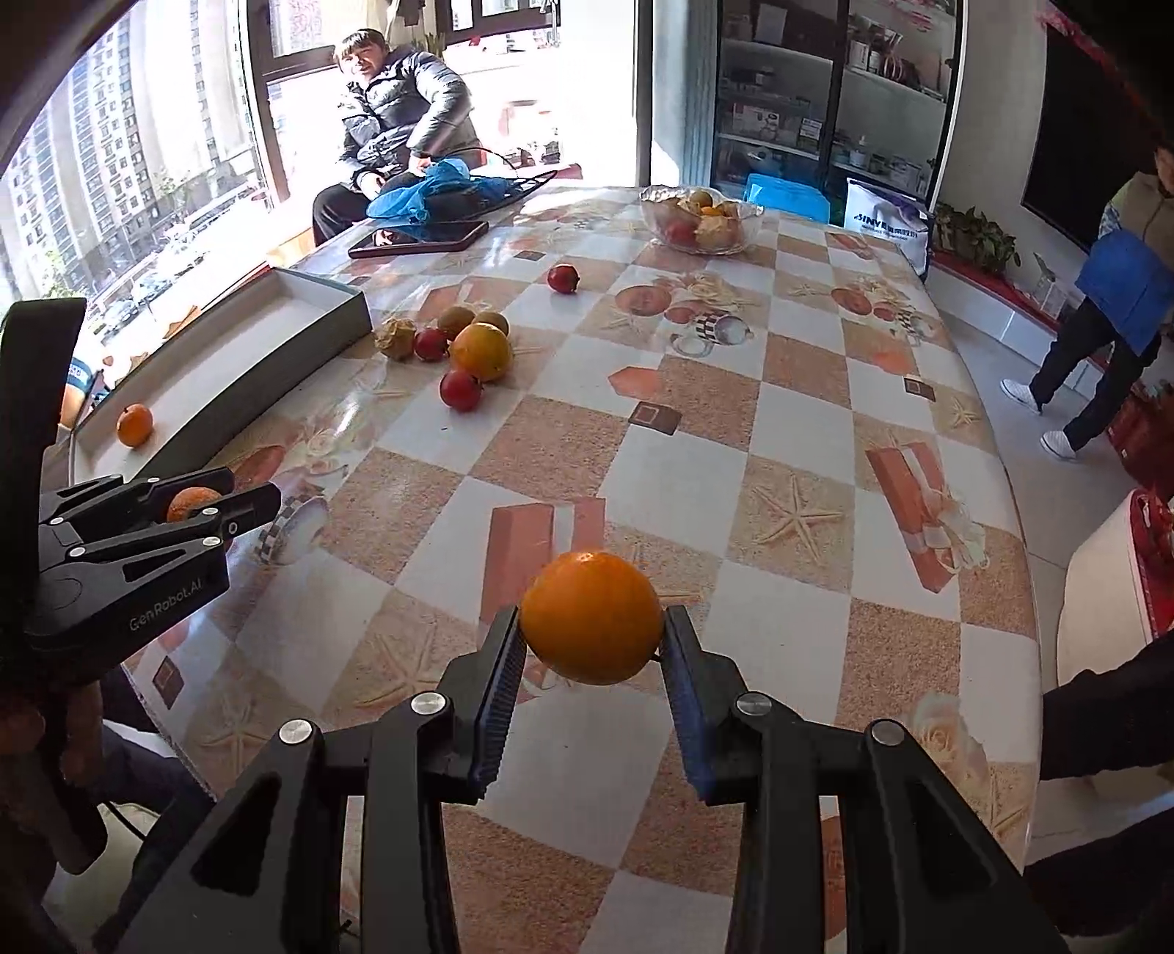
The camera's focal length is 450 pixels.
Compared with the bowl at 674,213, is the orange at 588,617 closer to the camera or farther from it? closer
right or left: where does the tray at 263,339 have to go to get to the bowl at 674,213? right
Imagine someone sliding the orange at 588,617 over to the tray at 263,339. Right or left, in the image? left
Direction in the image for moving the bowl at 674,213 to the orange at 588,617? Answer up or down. down
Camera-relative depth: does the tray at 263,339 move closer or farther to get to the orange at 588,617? closer
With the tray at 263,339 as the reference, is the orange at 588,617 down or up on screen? down
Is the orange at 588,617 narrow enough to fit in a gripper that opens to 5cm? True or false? true
